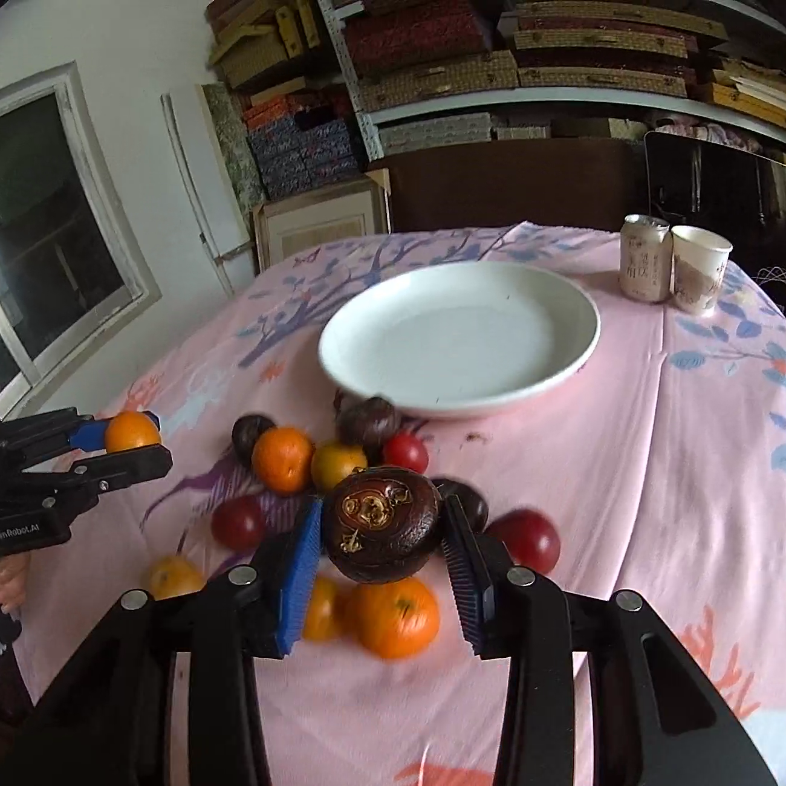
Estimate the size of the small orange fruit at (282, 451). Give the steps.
True size ~ 4.5 cm
Edges: (277, 492), (286, 427)
Apparent size = sqrt((286 - 277)**2 + (492 - 427)**2) = 66 px
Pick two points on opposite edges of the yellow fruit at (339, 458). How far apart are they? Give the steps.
True size ~ 3.6 cm
Edges: (311, 475), (359, 447)
Apparent size = sqrt((359 - 311)**2 + (475 - 447)**2) = 56 px
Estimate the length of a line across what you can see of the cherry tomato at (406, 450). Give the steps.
True size ~ 2.8 cm
Edges: (384, 444), (428, 456)
Apparent size = sqrt((428 - 384)**2 + (456 - 444)**2) = 46 px
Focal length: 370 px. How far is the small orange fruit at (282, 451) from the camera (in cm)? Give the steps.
Distance from the camera = focal length * true size / apparent size = 370 * 4.5 / 66 = 25.2 cm
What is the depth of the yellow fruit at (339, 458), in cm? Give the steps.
Distance from the camera = focal length * true size / apparent size = 370 * 3.6 / 56 = 23.8 cm
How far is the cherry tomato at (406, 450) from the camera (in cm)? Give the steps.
Distance from the camera = focal length * true size / apparent size = 370 * 2.8 / 46 = 22.5 cm
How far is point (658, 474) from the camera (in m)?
0.186
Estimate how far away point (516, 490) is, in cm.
21.6
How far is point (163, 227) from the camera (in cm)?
112.8
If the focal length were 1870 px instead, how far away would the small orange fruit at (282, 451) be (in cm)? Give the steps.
Distance from the camera = focal length * true size / apparent size = 1870 * 4.5 / 66 = 127.5 cm
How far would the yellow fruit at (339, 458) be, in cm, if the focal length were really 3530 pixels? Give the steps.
Distance from the camera = focal length * true size / apparent size = 3530 * 3.6 / 56 = 226.9 cm
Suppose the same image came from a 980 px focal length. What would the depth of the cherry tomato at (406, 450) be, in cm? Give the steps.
Distance from the camera = focal length * true size / apparent size = 980 * 2.8 / 46 = 59.7 cm
